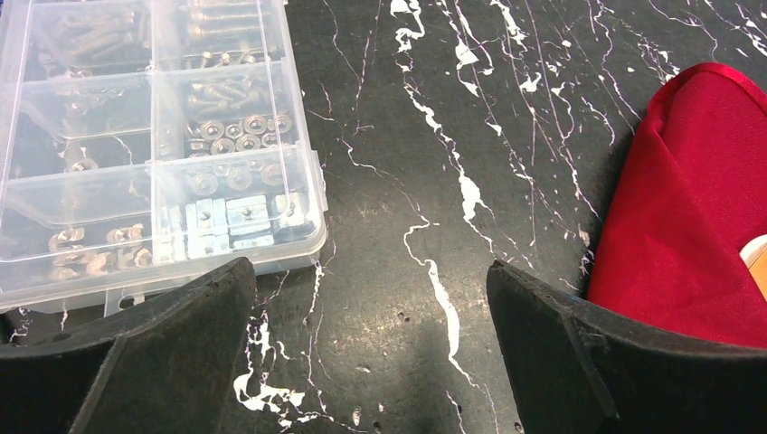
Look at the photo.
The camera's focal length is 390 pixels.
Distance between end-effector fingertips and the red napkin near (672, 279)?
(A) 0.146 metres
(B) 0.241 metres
(A) 0.146 metres
